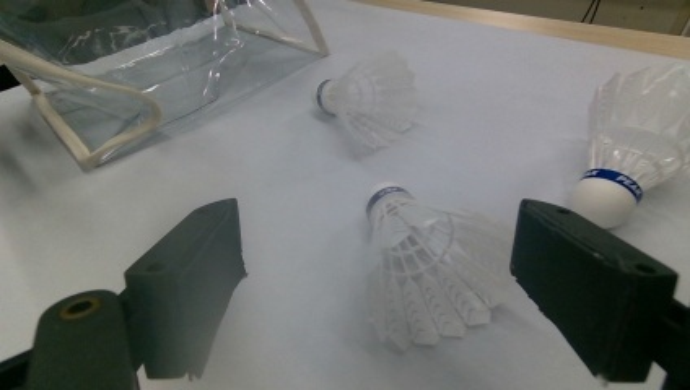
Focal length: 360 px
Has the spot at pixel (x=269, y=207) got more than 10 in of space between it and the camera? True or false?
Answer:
false
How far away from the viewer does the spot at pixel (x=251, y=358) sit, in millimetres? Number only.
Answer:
150
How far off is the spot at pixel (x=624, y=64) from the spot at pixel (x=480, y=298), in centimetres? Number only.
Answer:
26
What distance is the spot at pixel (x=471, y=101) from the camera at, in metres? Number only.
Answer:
0.27
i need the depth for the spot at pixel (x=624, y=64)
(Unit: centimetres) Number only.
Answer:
28
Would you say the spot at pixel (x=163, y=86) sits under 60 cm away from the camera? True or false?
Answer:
true
